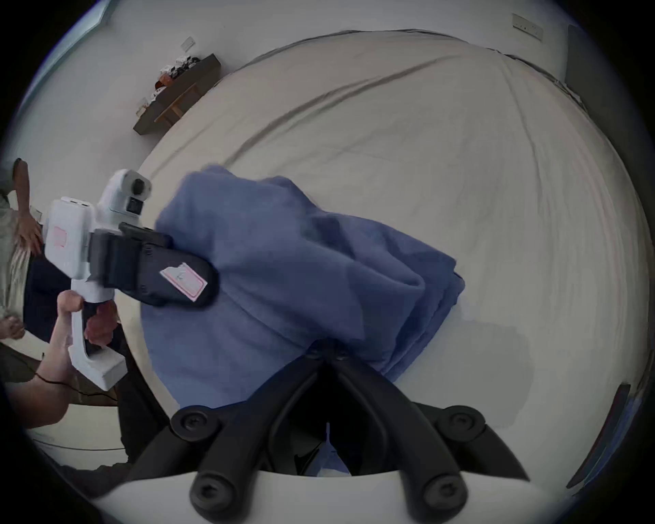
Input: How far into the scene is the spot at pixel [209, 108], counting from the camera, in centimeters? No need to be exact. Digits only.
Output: 44
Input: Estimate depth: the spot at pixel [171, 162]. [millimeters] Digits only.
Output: 344
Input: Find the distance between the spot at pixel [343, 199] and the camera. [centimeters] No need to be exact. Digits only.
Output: 15
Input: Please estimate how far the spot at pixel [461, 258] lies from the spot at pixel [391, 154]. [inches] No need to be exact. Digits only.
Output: 4
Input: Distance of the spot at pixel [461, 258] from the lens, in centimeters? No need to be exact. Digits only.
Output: 11
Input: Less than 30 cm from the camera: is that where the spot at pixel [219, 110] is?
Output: no
